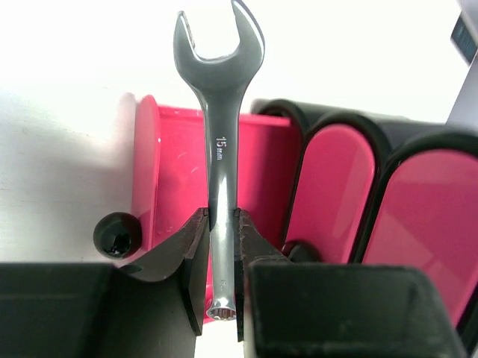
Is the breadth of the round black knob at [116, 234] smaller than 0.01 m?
no
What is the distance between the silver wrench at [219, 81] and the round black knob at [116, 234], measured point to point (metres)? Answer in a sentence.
The 3D distance between the silver wrench at [219, 81] and the round black knob at [116, 234] comes to 0.122 m.
